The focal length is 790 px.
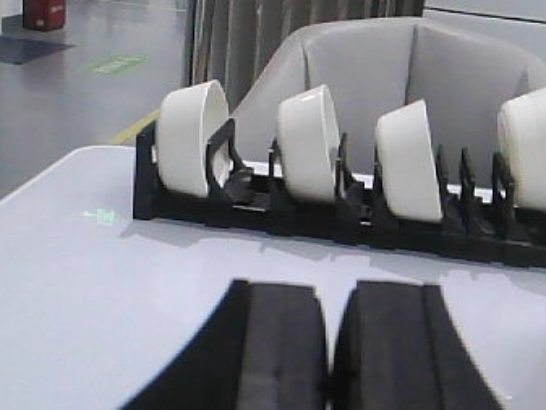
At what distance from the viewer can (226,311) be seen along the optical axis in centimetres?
10.4

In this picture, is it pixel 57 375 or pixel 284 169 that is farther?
pixel 284 169

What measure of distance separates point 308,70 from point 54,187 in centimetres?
38.3

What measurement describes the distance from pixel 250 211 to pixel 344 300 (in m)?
0.15

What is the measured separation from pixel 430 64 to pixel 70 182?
0.51 m

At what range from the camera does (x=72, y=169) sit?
86.0 cm

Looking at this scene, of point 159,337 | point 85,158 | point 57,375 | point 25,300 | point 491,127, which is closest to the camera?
point 57,375

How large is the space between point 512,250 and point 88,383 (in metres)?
0.39

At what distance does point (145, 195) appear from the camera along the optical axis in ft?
2.40

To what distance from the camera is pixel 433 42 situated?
3.473ft

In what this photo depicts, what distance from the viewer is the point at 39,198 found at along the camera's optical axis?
772 mm

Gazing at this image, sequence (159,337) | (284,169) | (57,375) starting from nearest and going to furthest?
(57,375) < (159,337) < (284,169)

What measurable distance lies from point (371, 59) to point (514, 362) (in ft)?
1.95

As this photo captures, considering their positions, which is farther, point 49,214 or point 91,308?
point 49,214

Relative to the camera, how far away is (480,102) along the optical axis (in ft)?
3.37

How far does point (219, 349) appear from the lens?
95 mm

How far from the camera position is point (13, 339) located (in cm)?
53.5

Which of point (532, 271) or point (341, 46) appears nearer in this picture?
point (532, 271)

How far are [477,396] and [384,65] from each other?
1004mm

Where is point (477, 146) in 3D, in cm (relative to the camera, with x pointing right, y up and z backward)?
(26.8, 7.6, -102.3)

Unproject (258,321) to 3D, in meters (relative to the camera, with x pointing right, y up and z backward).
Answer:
(-0.002, -0.015, -0.102)

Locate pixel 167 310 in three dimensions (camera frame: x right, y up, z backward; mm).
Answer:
(-75, -75, -583)

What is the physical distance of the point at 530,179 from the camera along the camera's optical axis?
67.5cm
